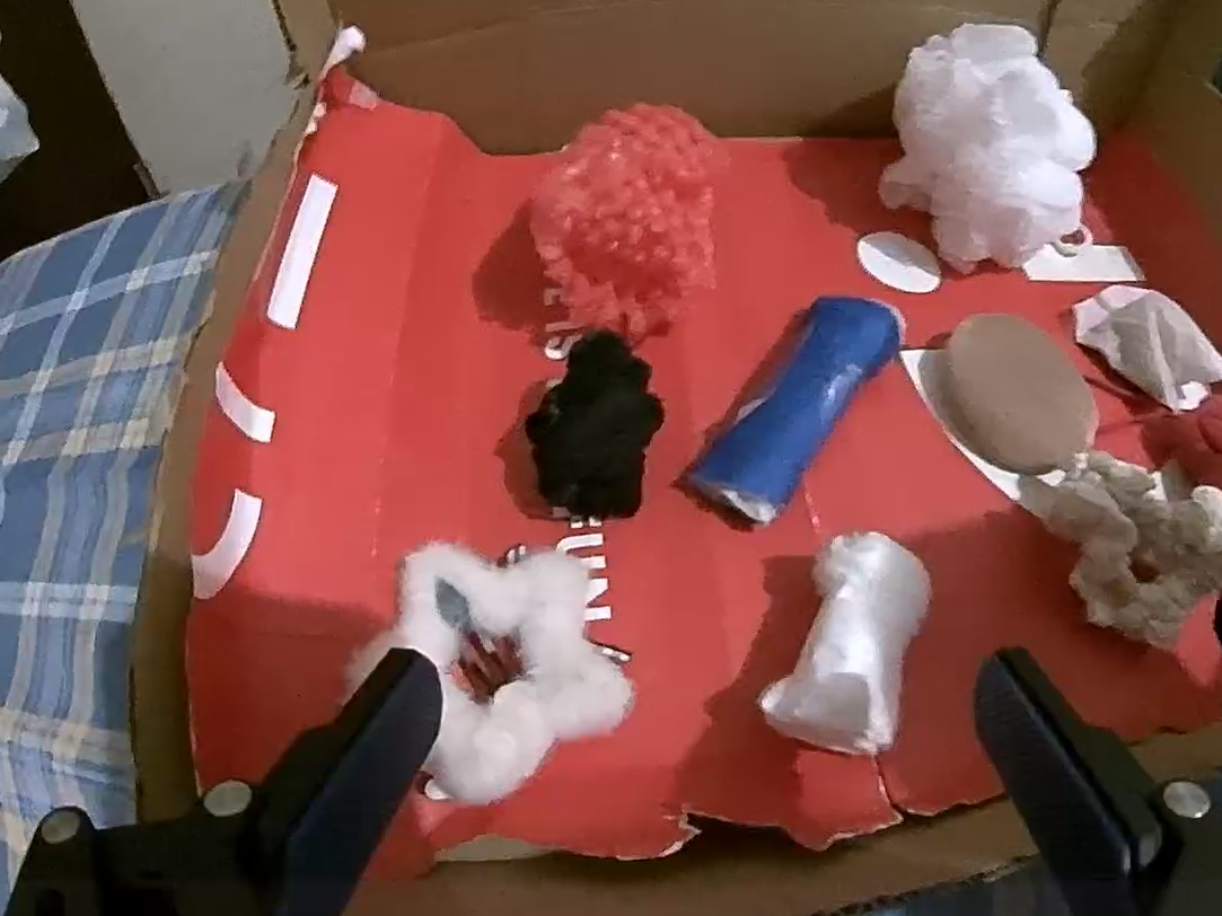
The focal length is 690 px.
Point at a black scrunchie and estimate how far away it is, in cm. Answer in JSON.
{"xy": [596, 423], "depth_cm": 16.2}
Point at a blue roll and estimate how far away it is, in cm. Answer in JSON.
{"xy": [794, 407], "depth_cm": 17.9}
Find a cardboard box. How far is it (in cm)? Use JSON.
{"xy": [682, 897], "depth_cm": 11.3}
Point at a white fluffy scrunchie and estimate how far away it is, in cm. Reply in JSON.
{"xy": [507, 674], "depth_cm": 14.7}
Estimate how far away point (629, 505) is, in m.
0.18
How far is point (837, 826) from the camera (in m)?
0.13
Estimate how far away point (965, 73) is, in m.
0.19
